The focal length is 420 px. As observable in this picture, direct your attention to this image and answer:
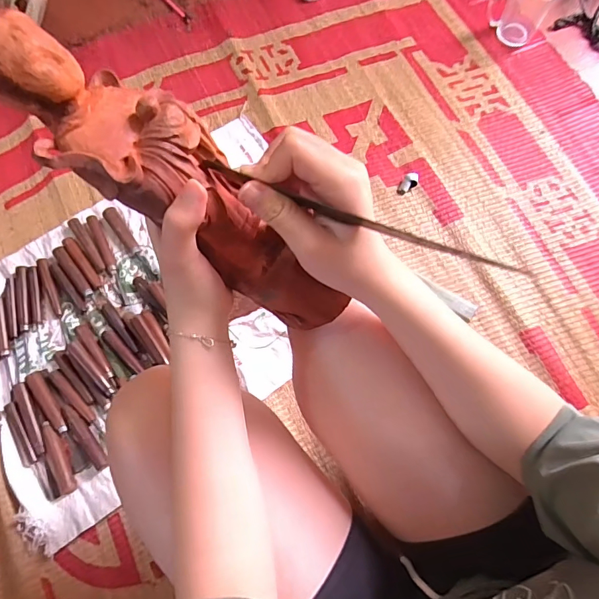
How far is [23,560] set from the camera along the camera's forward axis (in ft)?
2.027

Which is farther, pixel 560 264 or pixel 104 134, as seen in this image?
pixel 560 264

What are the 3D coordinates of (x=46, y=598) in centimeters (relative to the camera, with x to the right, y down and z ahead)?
(-36.8, 43.4, 61.4)

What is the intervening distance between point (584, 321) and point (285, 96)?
68.4 centimetres

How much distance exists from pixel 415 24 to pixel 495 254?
0.514m

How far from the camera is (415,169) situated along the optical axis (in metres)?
0.791

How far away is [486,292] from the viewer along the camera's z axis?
0.720 meters

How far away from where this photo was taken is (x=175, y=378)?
11.75 inches

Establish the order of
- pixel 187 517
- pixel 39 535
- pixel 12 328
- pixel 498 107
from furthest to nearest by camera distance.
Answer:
pixel 498 107
pixel 12 328
pixel 39 535
pixel 187 517

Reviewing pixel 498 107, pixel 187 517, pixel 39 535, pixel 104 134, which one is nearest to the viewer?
pixel 104 134

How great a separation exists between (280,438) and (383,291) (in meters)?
0.211

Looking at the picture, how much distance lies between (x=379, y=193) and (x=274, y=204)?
1.900 feet

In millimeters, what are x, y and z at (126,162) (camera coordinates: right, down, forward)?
(-97, -76, 236)

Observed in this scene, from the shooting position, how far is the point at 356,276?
0.868 ft

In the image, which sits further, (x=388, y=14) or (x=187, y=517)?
(x=388, y=14)

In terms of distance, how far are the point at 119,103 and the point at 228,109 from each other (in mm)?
660

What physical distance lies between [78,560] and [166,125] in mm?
676

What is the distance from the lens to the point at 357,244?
254 millimetres

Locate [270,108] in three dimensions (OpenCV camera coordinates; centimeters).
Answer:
(-5.7, -37.7, 83.4)

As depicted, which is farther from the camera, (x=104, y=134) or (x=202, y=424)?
(x=202, y=424)

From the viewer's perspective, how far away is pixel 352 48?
2.860 feet

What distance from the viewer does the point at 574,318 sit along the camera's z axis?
70.5cm

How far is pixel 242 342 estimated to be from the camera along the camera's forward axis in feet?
2.325
